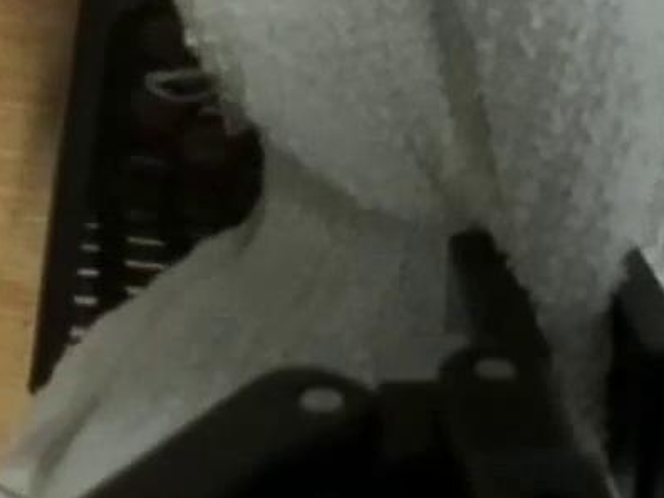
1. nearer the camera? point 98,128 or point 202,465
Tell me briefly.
Weighing point 98,128 against point 202,465 for camera distance, the nearer is point 202,465.
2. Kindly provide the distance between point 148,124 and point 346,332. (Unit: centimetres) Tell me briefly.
The real-world distance between point 148,124 and point 346,332 is approximately 15.4 centimeters.
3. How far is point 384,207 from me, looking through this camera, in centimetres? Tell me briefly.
The camera is separated from point 384,207 by 17.3 centimeters.
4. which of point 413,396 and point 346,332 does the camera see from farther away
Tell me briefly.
Seen from the camera, of point 413,396 and point 346,332 the further one is point 346,332.
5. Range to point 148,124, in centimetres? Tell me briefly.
From the lens, point 148,124 is about 31.4 centimeters away.
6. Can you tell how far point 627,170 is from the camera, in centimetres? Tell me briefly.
The camera sees point 627,170 at a depth of 16.0 centimeters.
